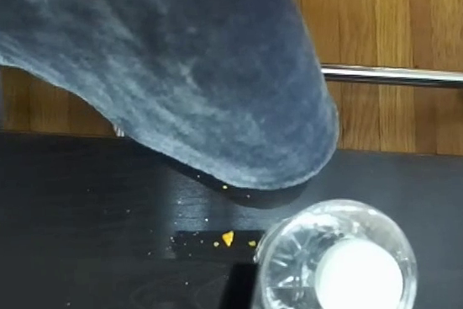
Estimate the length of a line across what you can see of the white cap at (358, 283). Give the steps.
Real span ≈ 3.0 cm
Edges: (314, 283), (402, 283)
Apparent span = 402 − 314 = 88 px
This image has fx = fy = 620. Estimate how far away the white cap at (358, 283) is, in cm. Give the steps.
Distance from the camera = focal length × real span / apparent span = 620 × 3.0 / 88 = 21.1 cm
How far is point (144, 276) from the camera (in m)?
0.40
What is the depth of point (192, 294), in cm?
40.1
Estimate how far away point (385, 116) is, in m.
0.89
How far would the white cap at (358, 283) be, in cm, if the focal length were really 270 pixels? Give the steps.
Distance from the camera = focal length × real span / apparent span = 270 × 3.0 / 88 = 9.2 cm
